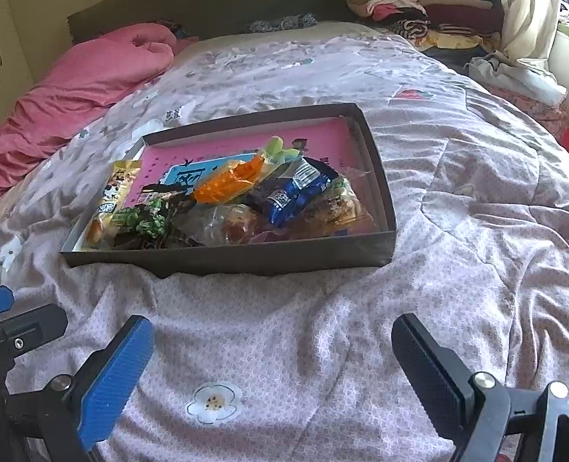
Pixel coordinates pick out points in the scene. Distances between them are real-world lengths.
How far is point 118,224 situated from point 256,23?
180.3 centimetres

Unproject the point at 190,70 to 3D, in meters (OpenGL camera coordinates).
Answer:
(-0.295, 0.510, -0.829)

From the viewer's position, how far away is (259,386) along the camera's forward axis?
0.17 m

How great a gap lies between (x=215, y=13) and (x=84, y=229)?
78.95 inches

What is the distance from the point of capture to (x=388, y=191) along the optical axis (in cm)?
22.1

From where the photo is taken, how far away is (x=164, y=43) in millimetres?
1183

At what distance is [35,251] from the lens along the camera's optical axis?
0.822 feet

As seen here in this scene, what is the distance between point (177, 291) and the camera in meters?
0.22

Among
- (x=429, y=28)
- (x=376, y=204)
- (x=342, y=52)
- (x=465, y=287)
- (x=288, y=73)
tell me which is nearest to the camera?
(x=465, y=287)

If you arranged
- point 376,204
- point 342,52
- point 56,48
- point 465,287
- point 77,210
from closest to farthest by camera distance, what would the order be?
point 465,287 → point 376,204 → point 77,210 → point 342,52 → point 56,48

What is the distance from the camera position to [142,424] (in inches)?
5.97

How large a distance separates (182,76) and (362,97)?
0.60 meters

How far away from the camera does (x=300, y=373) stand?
0.561 ft

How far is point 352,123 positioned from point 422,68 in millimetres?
433

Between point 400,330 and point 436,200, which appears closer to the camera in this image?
point 400,330

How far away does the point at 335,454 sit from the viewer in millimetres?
129

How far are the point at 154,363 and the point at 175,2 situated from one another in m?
2.28

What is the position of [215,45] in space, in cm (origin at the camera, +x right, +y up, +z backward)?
(-36.9, 101.0, -139.6)

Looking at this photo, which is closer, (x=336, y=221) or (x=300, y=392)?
(x=300, y=392)

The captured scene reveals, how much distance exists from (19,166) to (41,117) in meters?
0.14

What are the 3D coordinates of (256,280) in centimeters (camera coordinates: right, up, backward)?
(-2.1, -3.7, -22.4)

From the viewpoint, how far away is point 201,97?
577mm

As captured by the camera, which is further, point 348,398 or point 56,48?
point 56,48
